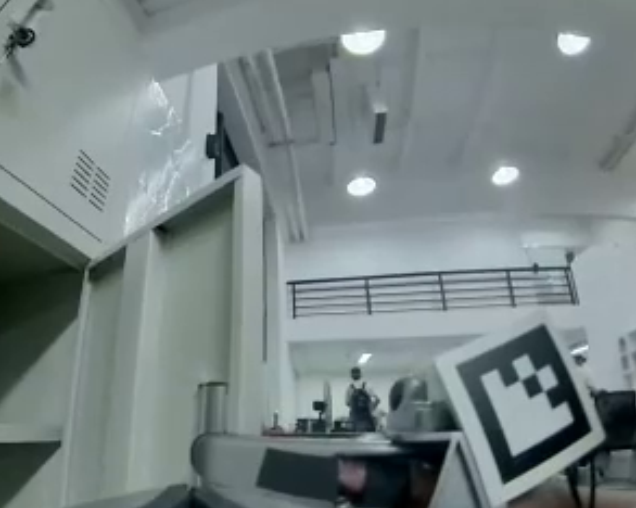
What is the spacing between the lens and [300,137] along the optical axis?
531.0 cm

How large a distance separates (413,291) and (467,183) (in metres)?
2.200

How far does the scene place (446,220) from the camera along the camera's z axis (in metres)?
6.826

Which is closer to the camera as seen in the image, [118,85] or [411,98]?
[118,85]

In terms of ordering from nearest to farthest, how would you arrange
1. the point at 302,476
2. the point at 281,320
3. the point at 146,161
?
the point at 302,476 < the point at 146,161 < the point at 281,320

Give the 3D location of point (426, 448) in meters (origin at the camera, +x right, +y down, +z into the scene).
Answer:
(0.050, 0.077, 0.129)

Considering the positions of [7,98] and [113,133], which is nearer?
[7,98]

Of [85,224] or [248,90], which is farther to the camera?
[248,90]

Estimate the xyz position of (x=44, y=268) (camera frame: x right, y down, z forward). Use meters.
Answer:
(-0.375, 0.003, 0.356)

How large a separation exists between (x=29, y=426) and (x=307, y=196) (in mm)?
6407

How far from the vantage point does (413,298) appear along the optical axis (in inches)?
244.27

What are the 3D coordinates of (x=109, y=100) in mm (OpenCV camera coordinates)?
(-287, -249, 421)

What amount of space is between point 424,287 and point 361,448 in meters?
6.433

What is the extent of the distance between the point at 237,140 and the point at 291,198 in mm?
1910

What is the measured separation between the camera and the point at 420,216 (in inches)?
272.37

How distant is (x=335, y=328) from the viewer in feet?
20.157

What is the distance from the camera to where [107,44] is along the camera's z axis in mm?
431

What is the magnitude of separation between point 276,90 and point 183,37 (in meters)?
3.237

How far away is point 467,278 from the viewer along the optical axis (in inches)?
246.20

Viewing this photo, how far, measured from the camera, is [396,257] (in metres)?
6.573

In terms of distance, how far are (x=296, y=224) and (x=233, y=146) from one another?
257.0 cm

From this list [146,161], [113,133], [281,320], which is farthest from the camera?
[281,320]

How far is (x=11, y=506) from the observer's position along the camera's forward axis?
0.739 feet
